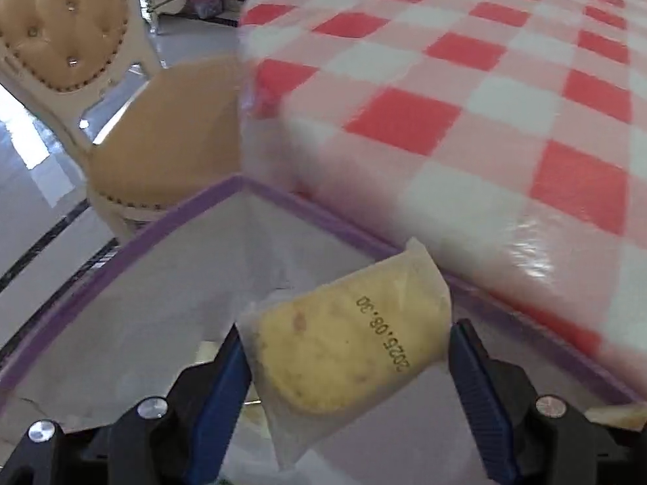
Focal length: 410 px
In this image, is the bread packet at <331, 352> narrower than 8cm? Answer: yes
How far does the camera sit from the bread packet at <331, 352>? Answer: approx. 11cm
